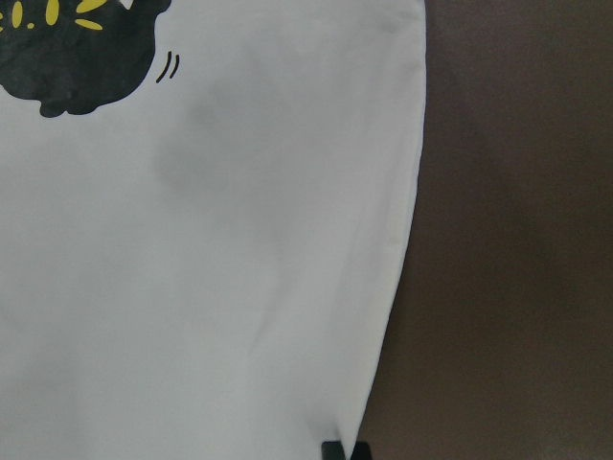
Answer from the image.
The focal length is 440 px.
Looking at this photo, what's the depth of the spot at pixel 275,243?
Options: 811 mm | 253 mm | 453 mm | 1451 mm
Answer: 253 mm
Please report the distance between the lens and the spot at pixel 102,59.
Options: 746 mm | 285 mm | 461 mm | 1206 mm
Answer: 285 mm
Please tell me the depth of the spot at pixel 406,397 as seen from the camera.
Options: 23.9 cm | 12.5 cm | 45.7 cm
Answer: 23.9 cm
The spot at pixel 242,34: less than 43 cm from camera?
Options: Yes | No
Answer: Yes
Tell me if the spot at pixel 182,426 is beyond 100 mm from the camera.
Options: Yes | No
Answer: Yes
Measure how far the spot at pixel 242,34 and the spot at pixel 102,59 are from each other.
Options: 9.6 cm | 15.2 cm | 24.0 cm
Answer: 9.6 cm
